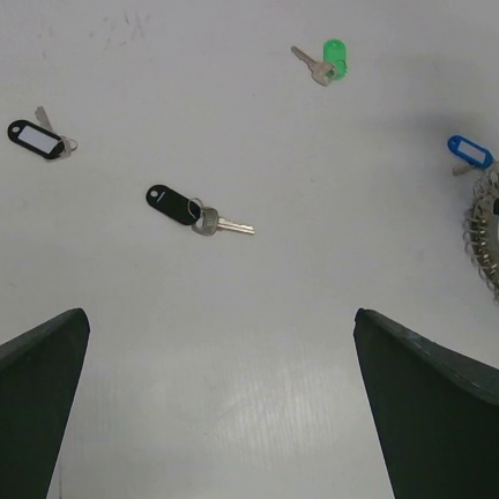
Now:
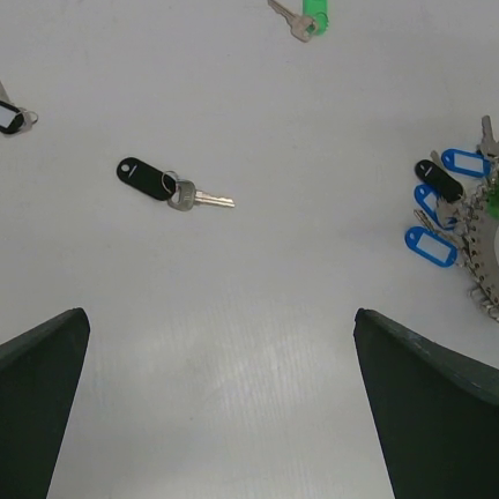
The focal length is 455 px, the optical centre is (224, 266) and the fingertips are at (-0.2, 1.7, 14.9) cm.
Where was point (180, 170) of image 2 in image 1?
[205, 198]
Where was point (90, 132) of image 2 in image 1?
[124, 160]
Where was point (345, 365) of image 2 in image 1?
[355, 388]
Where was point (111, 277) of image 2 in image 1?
[135, 295]
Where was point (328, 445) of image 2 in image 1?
[339, 467]
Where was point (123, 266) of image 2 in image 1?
[146, 285]
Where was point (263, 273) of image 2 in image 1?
[280, 297]
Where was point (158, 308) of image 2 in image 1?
[178, 327]
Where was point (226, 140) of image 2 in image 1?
[249, 172]
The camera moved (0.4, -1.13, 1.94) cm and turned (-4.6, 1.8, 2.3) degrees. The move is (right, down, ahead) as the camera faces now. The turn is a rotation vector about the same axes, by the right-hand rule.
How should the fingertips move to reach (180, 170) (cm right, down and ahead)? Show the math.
Same point in image 1: (205, 198)
Lens distortion: small
Without the rotation = (205, 198) rotated by (4.6, -1.8, -2.3) degrees = (187, 161)
Parallax in y = 161 − 170 = -9 px, too small to triangulate
Depth by eye ≈ 35.9 cm
Right of the camera = (x − centre x) × depth ÷ focal length = (180 − 224) × 35.9 ÷ 455 = -3.5 cm
Down from the camera = (y − centre y) × depth ÷ focal length = (170 − 266) × 35.9 ÷ 455 = -7.6 cm
From the fingertips = (right, down, depth) − fingertips = (-3.5, -7.6, 35.9) − (-0.2, 1.7, 14.9) = (-3.3, -9.3, 21.0) cm
Would closing now pinch that exact spot? no
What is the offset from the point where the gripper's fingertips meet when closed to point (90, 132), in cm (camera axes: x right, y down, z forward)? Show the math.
Same point in image 1: (124, 160)
Lens distortion: small, but the shift is too small to rely on once the turn is undone
Depth by eye ≈ 35.0 cm
Right of the camera = (x − centre x) × depth ÷ focal length = (90 − 224) × 35.0 ÷ 455 = -10.3 cm
Down from the camera = (y − centre y) × depth ÷ focal length = (132 − 266) × 35.0 ÷ 455 = -10.3 cm
From the fingertips = (right, down, depth) − fingertips = (-10.3, -10.3, 35.0) − (-0.2, 1.7, 14.9) = (-10.1, -12.0, 20.1) cm
Would closing now pinch that exact spot? no
